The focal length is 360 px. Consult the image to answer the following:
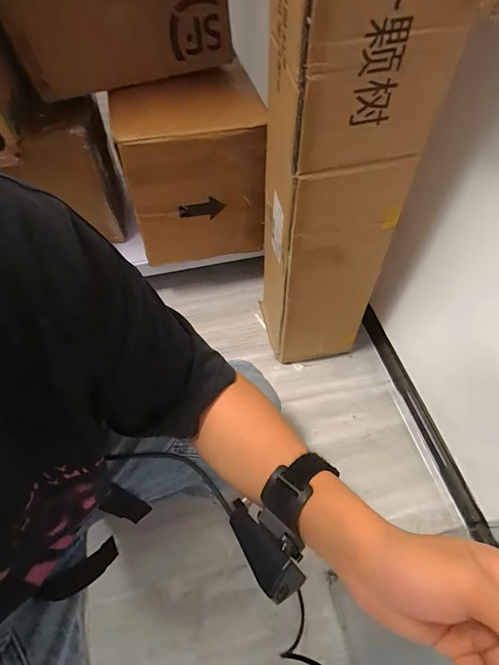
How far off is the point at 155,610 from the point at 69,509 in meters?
0.541

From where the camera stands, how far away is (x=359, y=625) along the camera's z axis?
65.3 centimetres

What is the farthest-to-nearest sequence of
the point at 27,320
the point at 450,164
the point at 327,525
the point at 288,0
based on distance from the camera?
the point at 450,164 > the point at 288,0 > the point at 327,525 > the point at 27,320

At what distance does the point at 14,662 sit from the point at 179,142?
767 mm

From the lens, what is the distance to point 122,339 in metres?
0.270

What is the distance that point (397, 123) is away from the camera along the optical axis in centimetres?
47.6

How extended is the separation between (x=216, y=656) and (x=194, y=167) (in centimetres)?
91.6

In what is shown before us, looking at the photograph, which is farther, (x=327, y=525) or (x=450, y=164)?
(x=450, y=164)

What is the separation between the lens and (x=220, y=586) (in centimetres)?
71.8

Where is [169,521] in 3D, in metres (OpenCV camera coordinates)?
(-0.169, 0.399, 0.768)

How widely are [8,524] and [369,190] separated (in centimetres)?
58.1

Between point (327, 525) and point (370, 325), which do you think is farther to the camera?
point (370, 325)

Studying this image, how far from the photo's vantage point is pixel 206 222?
87.2cm

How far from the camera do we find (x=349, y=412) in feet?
2.965

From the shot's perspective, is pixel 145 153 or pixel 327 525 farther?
pixel 145 153

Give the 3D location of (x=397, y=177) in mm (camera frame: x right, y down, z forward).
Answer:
(221, -231, 544)

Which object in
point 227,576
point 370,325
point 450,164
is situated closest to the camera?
point 450,164

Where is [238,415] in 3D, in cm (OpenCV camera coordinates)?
(-1.0, 7.5, 32.9)

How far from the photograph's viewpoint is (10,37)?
62.8cm

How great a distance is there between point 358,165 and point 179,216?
0.432 meters

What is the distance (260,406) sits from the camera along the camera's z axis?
0.338 metres

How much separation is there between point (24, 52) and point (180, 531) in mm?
956

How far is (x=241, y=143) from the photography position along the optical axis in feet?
2.382
